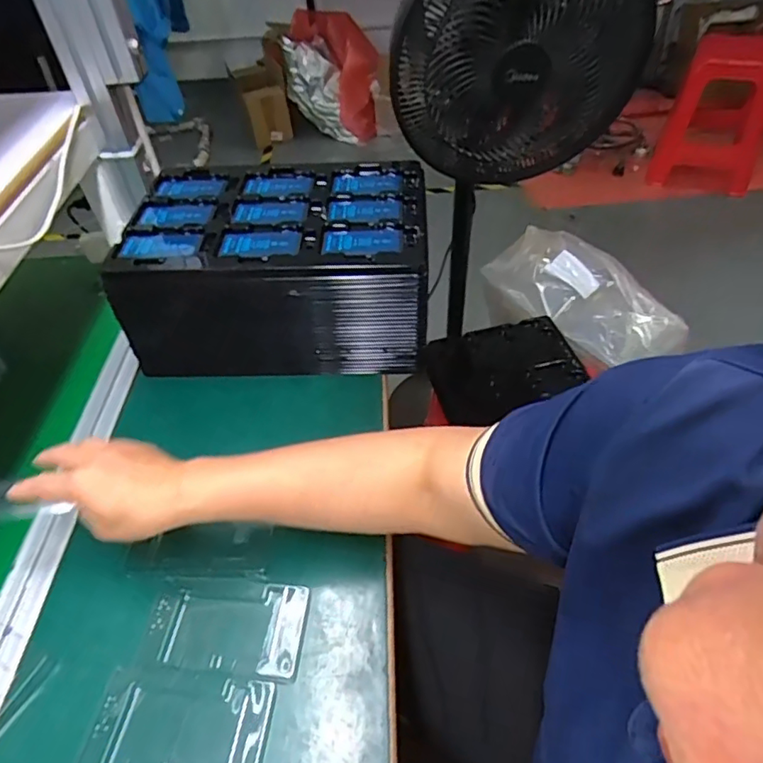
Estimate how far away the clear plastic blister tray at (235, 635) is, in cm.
46.0
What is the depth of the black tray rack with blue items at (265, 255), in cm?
67.0
